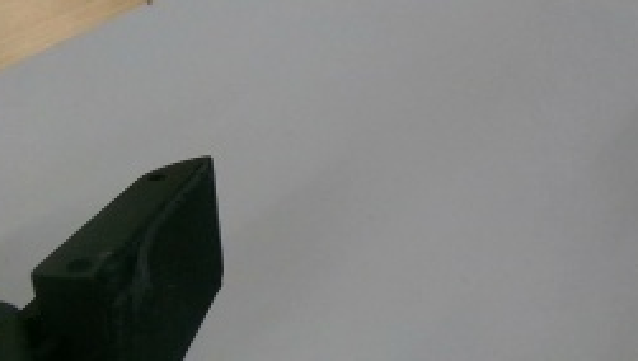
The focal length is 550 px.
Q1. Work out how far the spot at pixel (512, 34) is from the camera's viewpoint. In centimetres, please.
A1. It's 36.3cm away.

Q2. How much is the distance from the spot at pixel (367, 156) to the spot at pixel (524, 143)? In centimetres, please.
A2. Close to 9.5cm.

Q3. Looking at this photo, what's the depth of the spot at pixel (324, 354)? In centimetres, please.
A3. The depth is 23.9cm.

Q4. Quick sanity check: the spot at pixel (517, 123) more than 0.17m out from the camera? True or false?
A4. true

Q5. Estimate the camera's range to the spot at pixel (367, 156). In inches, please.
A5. Estimated at 11.7in.

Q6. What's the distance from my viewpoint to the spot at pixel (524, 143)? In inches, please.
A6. Its depth is about 12.3in.

